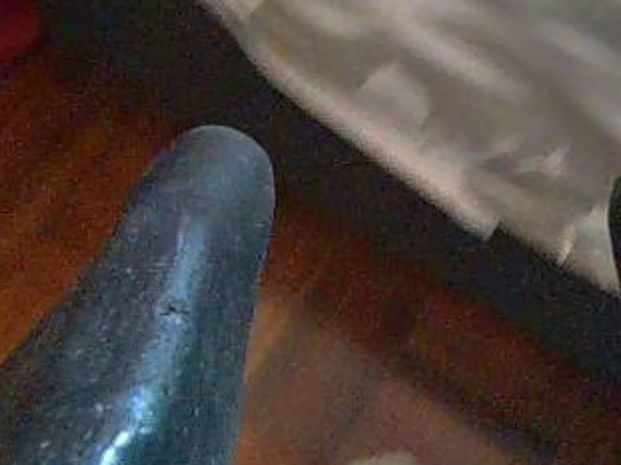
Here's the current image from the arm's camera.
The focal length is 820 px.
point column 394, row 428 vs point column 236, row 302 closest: Point column 236, row 302
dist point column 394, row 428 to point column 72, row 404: 50.6 cm
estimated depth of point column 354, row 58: 32.8 cm
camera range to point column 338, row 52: 32.9 cm
